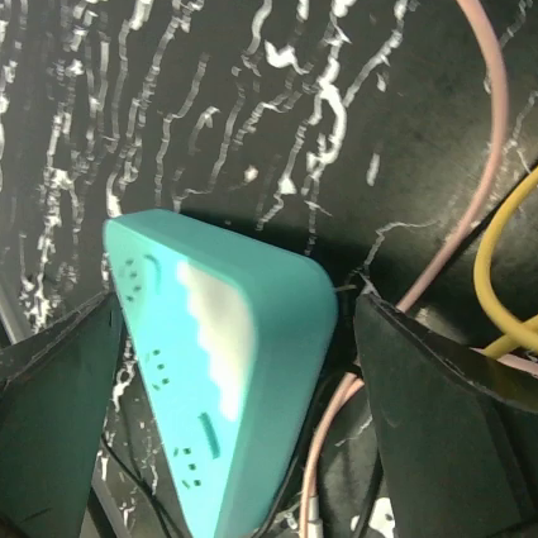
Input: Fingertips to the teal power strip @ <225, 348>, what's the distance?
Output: 1.7 centimetres
